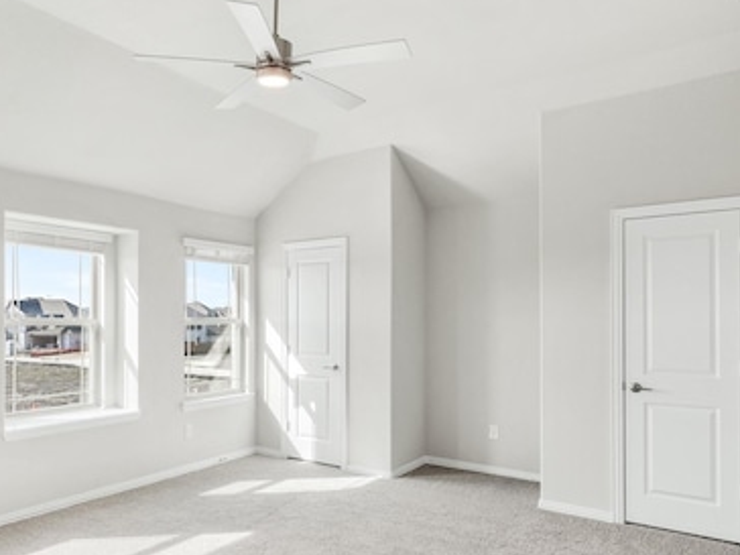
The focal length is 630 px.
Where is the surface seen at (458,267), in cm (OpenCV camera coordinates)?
(77, -8, 599)

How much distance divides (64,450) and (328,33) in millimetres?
3292

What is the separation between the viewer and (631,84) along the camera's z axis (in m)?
4.43

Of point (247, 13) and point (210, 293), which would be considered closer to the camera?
point (247, 13)

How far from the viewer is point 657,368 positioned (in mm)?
4340

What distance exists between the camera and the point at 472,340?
19.3 feet

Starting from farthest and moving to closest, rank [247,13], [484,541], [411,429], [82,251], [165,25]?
[411,429]
[82,251]
[484,541]
[165,25]
[247,13]

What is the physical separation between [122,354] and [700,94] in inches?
173

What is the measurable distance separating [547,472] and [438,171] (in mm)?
2575

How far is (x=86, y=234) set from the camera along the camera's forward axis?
4691 mm

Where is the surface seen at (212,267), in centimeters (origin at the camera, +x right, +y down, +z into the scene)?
(-149, -9, 579)

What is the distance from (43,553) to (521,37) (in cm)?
405

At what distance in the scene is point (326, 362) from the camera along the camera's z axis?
571cm

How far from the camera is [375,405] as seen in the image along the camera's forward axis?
5450 millimetres

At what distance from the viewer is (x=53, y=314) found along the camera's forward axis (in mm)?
4428

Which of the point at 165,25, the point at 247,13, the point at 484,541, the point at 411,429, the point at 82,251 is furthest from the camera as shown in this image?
the point at 411,429

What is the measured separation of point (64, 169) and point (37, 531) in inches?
95.8

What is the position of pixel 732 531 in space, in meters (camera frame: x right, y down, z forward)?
(2.12, 1.52, 4.09)

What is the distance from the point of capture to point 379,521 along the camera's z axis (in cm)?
422

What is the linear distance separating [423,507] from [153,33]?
3.59 m

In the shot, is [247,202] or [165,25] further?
[247,202]

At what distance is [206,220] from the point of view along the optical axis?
559cm

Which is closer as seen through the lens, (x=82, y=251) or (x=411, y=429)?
(x=82, y=251)
